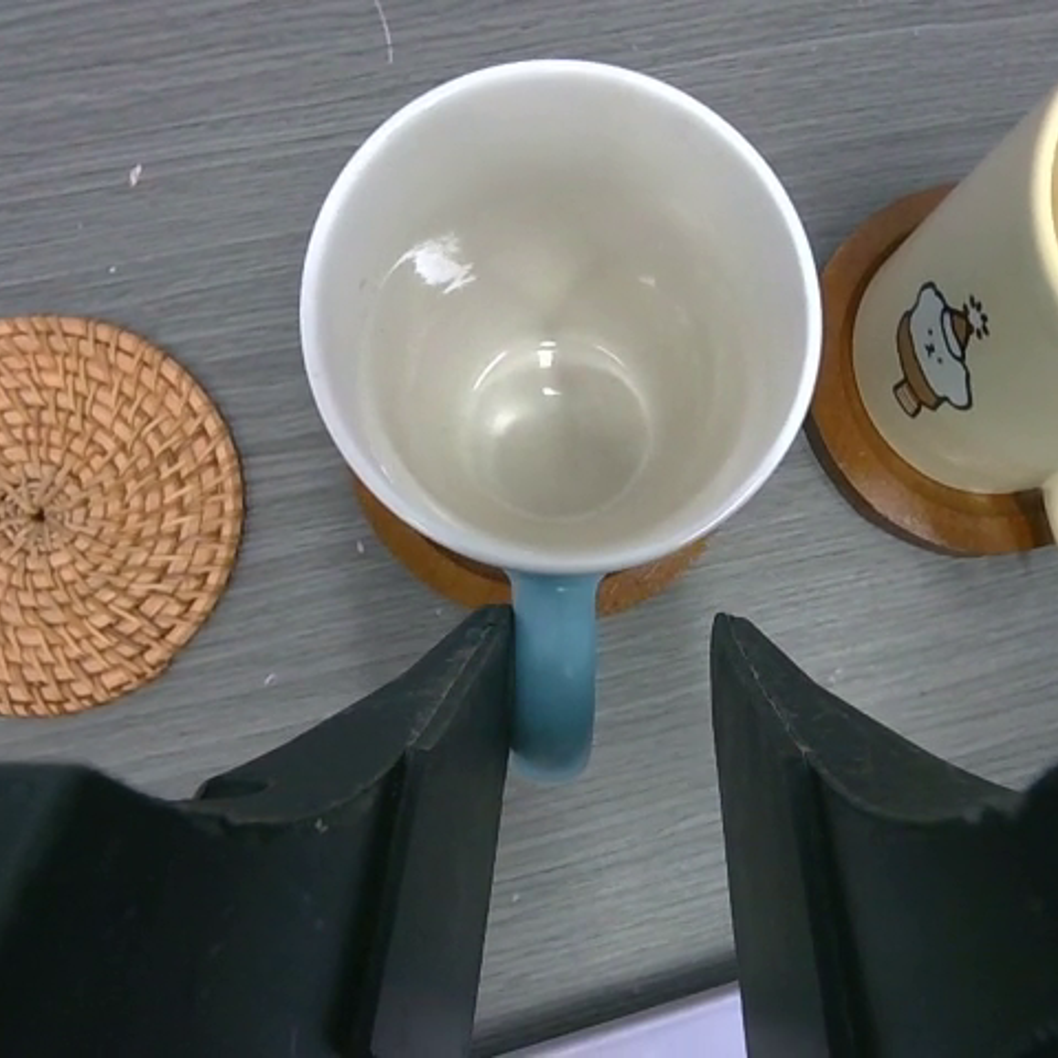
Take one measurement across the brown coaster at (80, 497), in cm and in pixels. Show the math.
Real size ≈ 10.3 cm
Edges: (79, 320), (79, 708)
Size in the image = 708 − 320 = 388 px
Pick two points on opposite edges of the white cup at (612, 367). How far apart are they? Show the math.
Real size ≈ 7.7 cm
Edges: (382, 501), (809, 254)
Size in the image = √((809 − 382)² + (501 − 254)²) = 493 px
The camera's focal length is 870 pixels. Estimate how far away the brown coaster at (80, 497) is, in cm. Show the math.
Distance = focal length × real size ÷ size in the image = 870 × 10.3 ÷ 388 = 23.1 cm
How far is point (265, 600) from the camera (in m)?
0.233
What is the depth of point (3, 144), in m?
0.238
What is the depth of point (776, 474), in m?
0.249
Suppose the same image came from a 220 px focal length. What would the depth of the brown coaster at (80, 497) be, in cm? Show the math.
Distance = focal length × real size ÷ size in the image = 220 × 10.3 ÷ 388 = 5.8 cm
